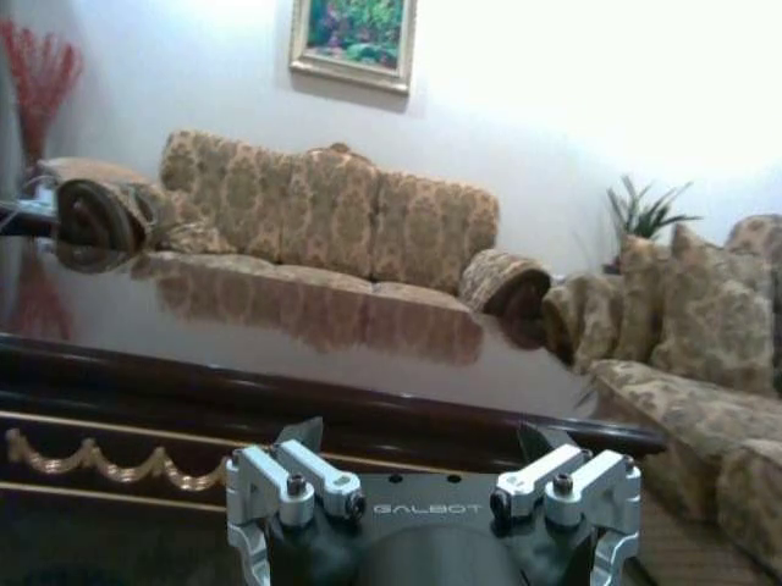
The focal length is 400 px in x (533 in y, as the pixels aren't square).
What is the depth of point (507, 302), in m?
1.88
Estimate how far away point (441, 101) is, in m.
2.71
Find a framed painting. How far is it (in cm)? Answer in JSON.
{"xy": [357, 42], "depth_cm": 263.4}
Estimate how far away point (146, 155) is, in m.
2.65
